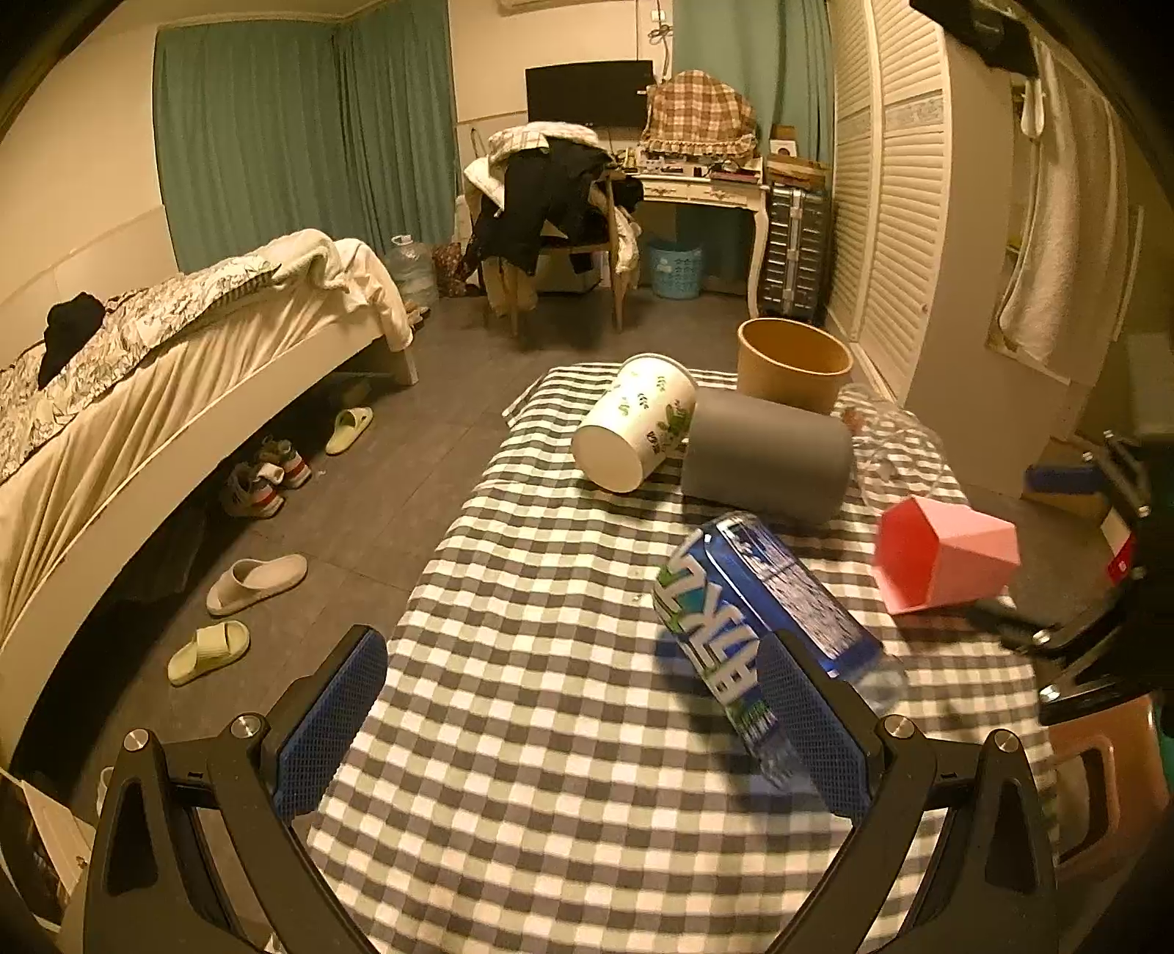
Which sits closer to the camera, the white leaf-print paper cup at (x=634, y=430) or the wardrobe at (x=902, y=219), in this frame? The white leaf-print paper cup.
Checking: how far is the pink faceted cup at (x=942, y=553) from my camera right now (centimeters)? 17.3 centimeters.
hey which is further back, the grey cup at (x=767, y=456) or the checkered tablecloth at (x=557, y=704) It's the grey cup.
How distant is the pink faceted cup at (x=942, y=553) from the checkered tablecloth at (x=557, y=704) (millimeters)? It comes to 210 millimeters.
